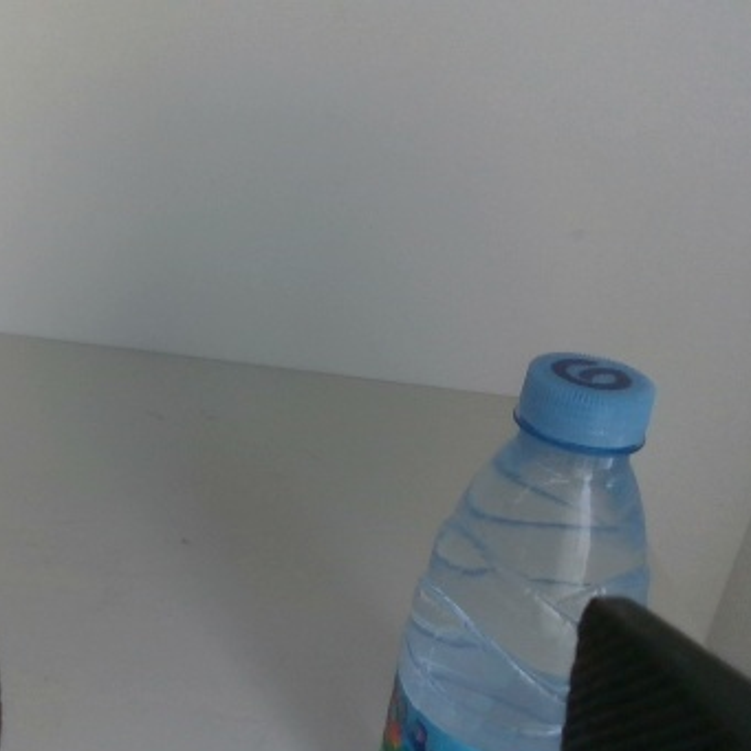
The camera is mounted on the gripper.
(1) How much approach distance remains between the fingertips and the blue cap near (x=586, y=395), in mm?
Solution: Roughly 121 mm.
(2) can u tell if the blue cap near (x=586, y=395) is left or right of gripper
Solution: Going by the photo, right.
